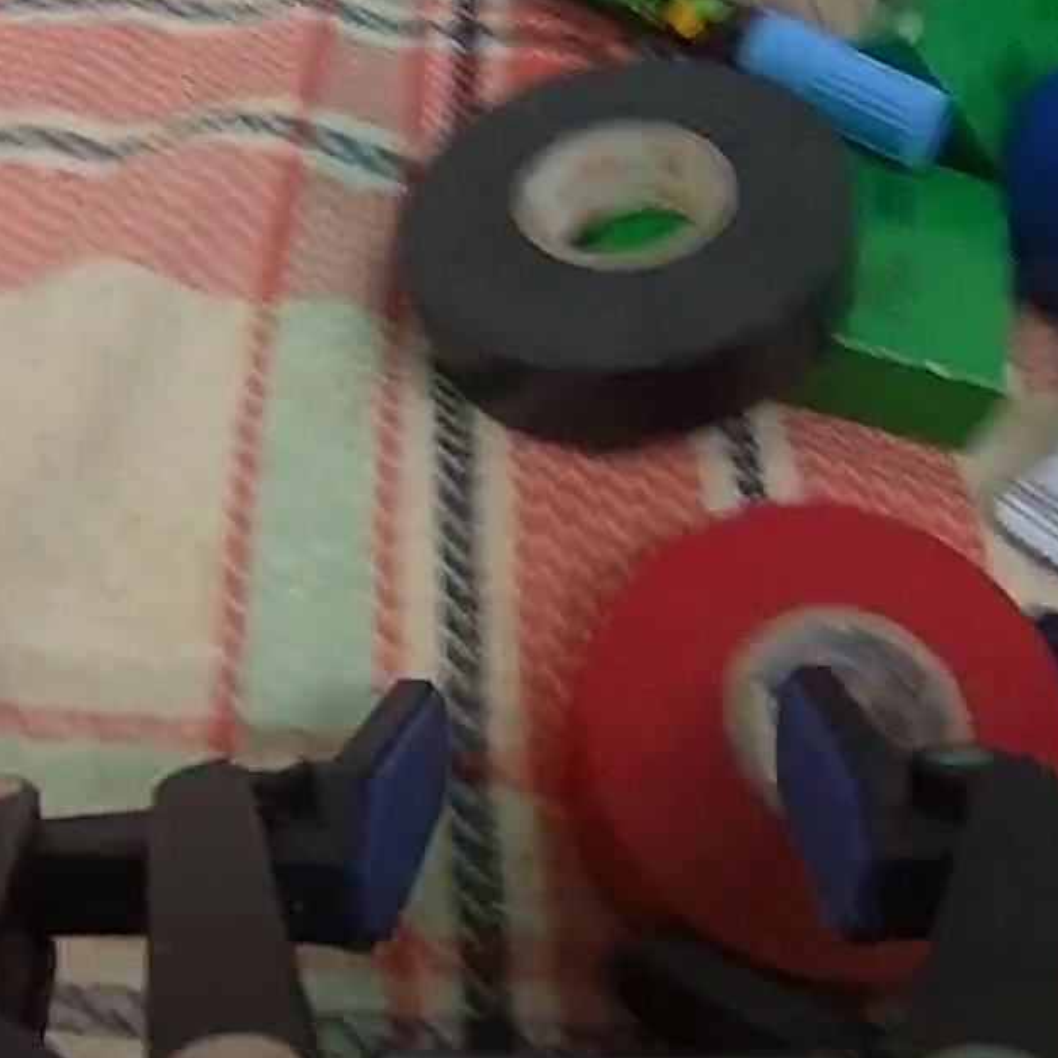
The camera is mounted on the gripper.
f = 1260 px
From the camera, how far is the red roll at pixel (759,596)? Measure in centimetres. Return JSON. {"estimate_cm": 16}
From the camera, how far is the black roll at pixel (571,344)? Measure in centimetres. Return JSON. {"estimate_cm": 19}
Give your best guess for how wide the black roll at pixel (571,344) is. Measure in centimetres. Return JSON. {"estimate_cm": 7}
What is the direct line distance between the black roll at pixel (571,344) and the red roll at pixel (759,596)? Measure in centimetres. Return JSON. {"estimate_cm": 5}
